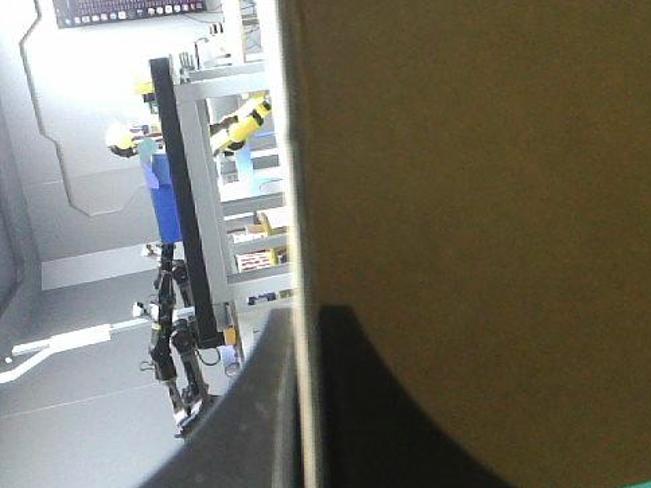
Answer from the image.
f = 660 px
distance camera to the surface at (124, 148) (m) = 3.44
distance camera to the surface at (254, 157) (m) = 3.81
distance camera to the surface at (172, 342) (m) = 2.14
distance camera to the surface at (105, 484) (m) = 3.55
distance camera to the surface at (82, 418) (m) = 3.95
